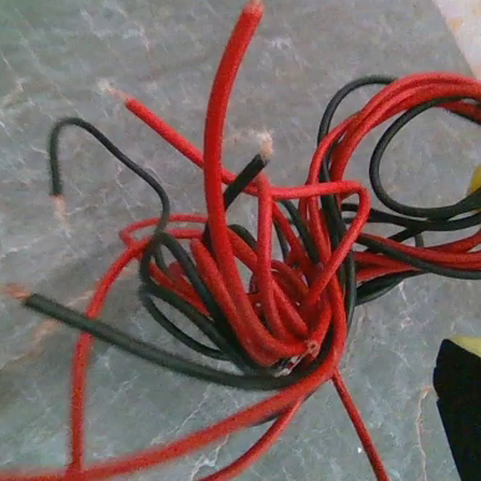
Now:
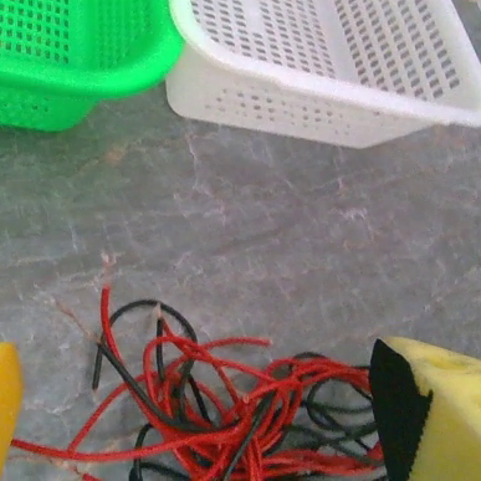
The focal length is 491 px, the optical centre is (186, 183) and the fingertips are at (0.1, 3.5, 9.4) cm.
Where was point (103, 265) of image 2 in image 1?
[6, 93]
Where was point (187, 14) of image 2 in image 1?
out of view
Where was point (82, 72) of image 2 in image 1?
out of view
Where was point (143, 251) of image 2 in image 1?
[55, 77]
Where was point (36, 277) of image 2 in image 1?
out of view
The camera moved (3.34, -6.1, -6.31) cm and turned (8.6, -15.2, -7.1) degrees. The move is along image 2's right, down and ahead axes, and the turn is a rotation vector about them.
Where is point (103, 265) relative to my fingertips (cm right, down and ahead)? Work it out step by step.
In image 1: (6, 93)
Lens distortion: small
With the camera's turn undone = (6, 93) rotated by (-8.6, 15.2, 7.1) degrees = (152, 159)
Disparity in y = 159 - 265 = -106 px
Pixels from centre = 159 - 183 = -24 px
Depth = (focal length * move down - pixels from centre * move ahead) / disparity = (491 * (-6.1) - (-24) * (-6.31)) / (-106) = (-2995.1 - 151.44) / (-106) = -3146.54 / (-106) = 29.7 cm
Right of the camera = (x - centre x) * depth / focal length = (103 - 186) * 29.7 / 491 = -5.0 cm
Down from the camera = (y - centre y) * depth / focal length = (265 - 183) * 29.7 / 491 = 5.0 cm
From the fingertips = (right, down, depth) - fingertips = (-5.0, 5.0, 29.7) - (0.1, 3.5, 9.4) = (-5.1, 1.5, 20.3) cm
Between the fingers? no
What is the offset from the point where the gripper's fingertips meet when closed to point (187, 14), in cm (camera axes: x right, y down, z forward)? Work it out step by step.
In image 1: out of view, so can't triangulate
Depth ≈ 26.8 cm
Right of the camera = (x - centre x) * depth / focal length = (187 - 186) * 26.8 / 491 = 0.1 cm
Down from the camera = (y - centre y) * depth / focal length = (14 - 183) * 26.8 / 491 = -9.2 cm
From the fingertips = (right, down, depth) - fingertips = (0.1, -9.2, 26.8) - (0.1, 3.5, 9.4) = (0.0, -12.7, 17.4) cm
Between the fingers? no
